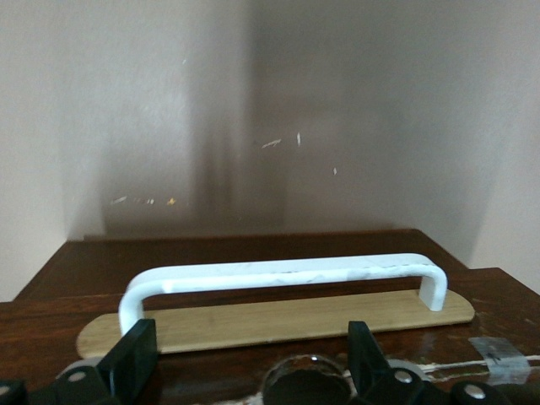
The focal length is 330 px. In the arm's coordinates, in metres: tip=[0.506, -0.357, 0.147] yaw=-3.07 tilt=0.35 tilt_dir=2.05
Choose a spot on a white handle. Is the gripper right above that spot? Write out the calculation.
White handle: at (278, 279)
Where the gripper would land: (251, 325)
Offset right in the image ~ 0.014 m
Offset up in the image ~ 0.030 m
Image right, in the arm's axes = (cos(yaw), sin(yaw)) = (cos(-3.07), sin(-3.07)) = (-0.997, -0.072)
Image up, in the arm's axes = (-sin(yaw), cos(yaw)) = (0.072, -0.997)
Move = offset right * image right + offset up * image up = 0.014 * (-0.997, -0.072) + 0.030 * (0.072, -0.997) = (-0.012, -0.031) m
New position = tip + move = (0.506, -0.357) + (-0.012, -0.031) = (0.494, -0.388) m
Distance to move = sqrt((-0.012)**2 + (-0.031)**2) = 0.033 m
Lined up (within 0.02 m)? 0.033 >= 0.02, so no
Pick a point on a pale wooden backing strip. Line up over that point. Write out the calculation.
Pale wooden backing strip: at (278, 321)
Where the gripper would land: (251, 325)
Offset right in the image ~ 0.016 m
Offset up in the image ~ -0.004 m
Image right, in the arm's axes = (cos(yaw), sin(yaw)) = (cos(-3.07), sin(-3.07)) = (-0.997, -0.072)
Image up, in the arm's axes = (-sin(yaw), cos(yaw)) = (0.072, -0.997)
Move = offset right * image right + offset up * image up = 0.016 * (-0.997, -0.072) + (-0.004) * (0.072, -0.997) = (-0.016, 0.003) m
New position = tip + move = (0.506, -0.357) + (-0.016, 0.003) = (0.490, -0.354) m
Distance to move = sqrt((-0.016)**2 + 0.003**2) = 0.016 m
Lined up already (within 0.02 m)? 0.016 < 0.02, so yes
